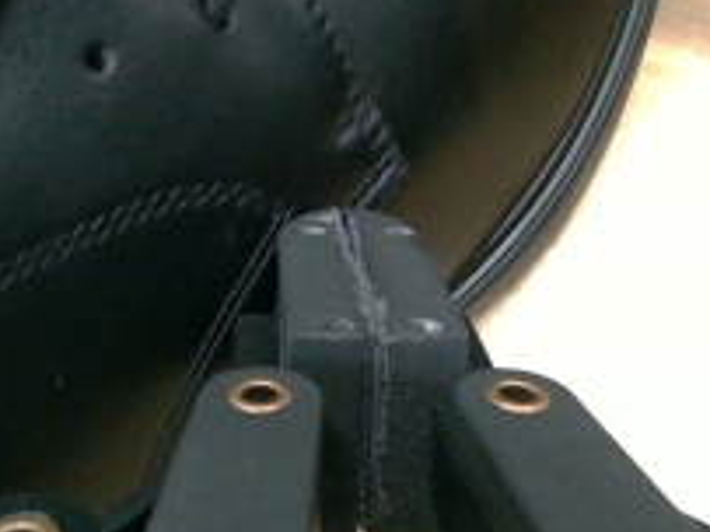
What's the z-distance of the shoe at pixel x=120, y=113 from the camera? 8.1 cm
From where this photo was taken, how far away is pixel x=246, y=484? 6.1 cm
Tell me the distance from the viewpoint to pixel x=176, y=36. 8.5 cm
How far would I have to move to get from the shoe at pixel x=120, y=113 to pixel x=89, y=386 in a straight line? 3.1 cm
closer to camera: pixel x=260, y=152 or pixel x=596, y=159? Pixel x=260, y=152
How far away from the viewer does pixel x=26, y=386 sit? 7.8 cm
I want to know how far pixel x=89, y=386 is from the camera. 8.3 cm
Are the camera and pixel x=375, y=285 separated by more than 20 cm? No
